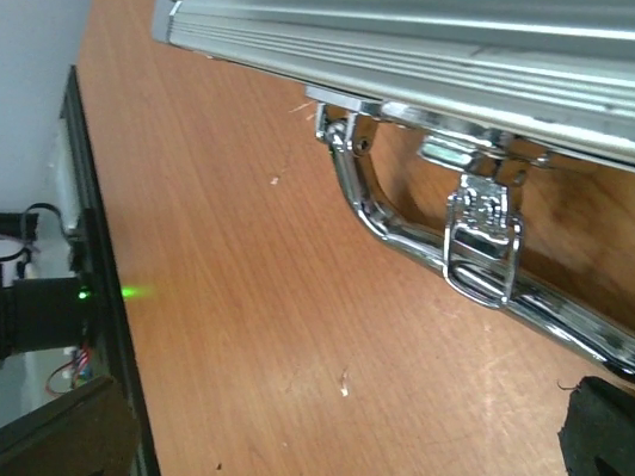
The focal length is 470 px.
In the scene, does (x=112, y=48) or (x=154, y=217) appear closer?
(x=154, y=217)

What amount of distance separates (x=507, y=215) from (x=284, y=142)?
127 mm

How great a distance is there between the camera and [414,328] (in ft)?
0.47

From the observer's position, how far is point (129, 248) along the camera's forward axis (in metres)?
0.37

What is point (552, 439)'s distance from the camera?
108 mm

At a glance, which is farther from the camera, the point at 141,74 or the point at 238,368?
the point at 141,74

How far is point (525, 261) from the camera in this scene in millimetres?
114

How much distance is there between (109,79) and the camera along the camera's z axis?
0.42 m

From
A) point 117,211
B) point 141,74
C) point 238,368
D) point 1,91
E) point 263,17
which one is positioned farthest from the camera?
point 1,91

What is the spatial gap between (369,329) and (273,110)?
0.351 ft

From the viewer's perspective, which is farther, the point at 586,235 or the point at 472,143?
the point at 586,235

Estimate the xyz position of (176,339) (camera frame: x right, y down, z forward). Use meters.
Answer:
(-0.087, 0.063, 0.292)

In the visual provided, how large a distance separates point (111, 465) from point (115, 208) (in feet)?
1.14

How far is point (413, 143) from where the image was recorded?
14.4cm

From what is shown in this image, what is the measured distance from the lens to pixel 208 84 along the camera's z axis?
10.29 inches

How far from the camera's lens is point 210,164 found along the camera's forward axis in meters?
0.26

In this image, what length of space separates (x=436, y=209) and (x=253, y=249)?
10.6 cm

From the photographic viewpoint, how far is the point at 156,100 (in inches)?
12.78

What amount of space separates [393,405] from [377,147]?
84 mm

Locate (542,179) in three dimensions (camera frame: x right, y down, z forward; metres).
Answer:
(0.055, -0.014, 0.111)

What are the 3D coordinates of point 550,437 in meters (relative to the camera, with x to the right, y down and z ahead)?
(0.056, 0.048, 0.108)

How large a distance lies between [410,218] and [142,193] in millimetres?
255

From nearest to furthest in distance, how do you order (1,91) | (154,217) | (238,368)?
(238,368) → (154,217) → (1,91)
